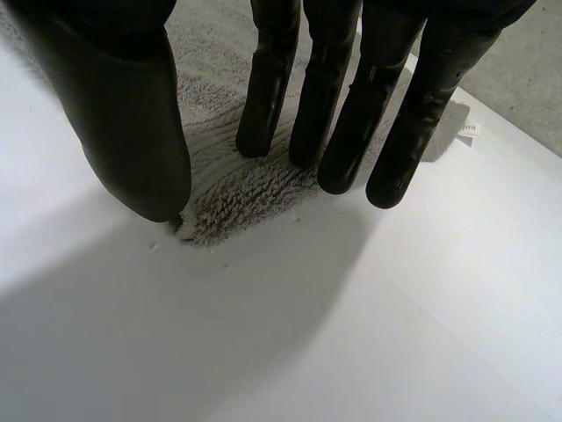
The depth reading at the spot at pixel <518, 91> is 21.1 inches.
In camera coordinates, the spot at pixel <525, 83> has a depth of 20.7 inches.
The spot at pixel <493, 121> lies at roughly 20.6 inches from the camera.
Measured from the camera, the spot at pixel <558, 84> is 20.0 inches away.
